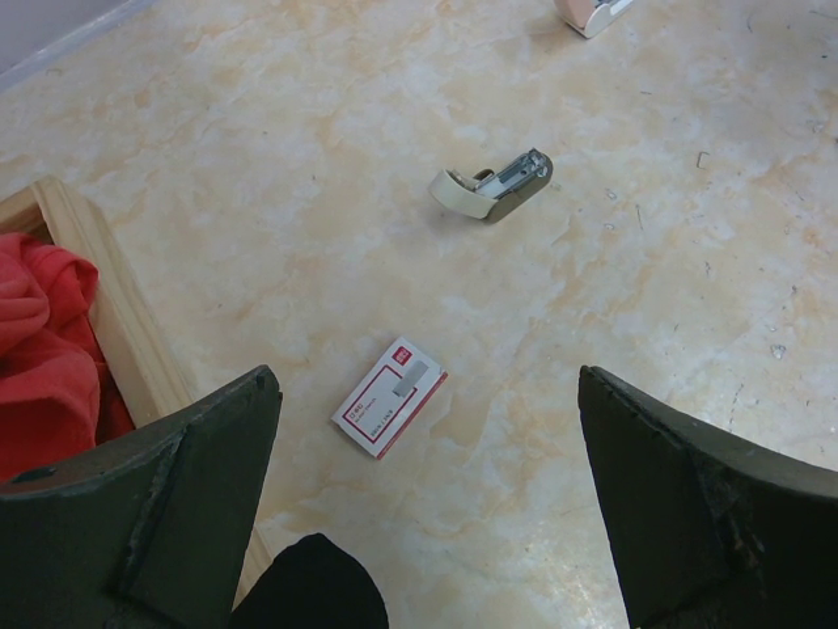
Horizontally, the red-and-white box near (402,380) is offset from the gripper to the left.
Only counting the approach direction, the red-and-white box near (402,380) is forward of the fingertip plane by 9.3 cm.
